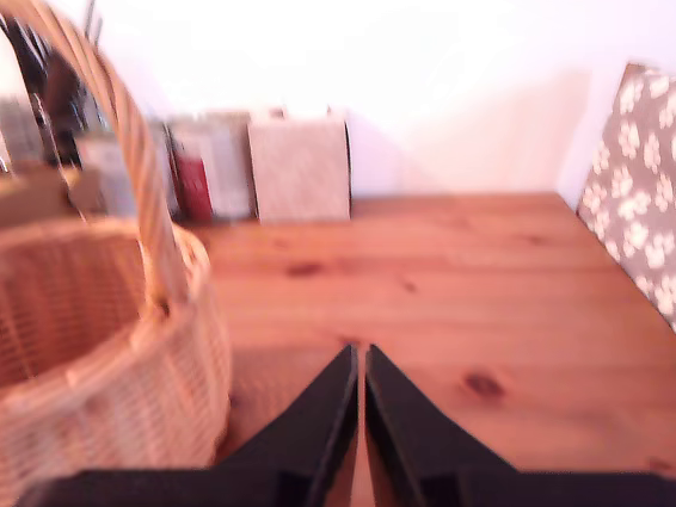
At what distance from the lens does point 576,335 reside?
1.374 ft

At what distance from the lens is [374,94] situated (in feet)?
2.242

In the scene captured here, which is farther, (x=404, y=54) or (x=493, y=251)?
(x=404, y=54)

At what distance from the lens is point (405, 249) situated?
578mm

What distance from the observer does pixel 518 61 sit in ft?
2.135

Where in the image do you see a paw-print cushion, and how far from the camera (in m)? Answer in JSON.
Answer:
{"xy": [667, 198], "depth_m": 0.464}

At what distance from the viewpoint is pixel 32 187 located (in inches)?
19.62

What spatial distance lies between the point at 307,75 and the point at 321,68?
0.020 meters

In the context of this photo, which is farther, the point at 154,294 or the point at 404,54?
the point at 404,54

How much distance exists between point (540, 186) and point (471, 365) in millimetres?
408

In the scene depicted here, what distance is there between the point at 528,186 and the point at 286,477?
72.1 centimetres

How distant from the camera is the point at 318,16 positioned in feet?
2.123

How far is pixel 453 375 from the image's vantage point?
1.261ft

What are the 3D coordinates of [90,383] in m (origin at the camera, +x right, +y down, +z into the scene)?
(-0.095, 0.050, 0.211)

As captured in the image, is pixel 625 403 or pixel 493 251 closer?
pixel 625 403

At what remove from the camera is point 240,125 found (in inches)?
25.42

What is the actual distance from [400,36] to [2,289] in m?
0.504

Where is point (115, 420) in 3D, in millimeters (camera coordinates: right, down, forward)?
(-91, 68, 225)

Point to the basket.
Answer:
(71, 354)
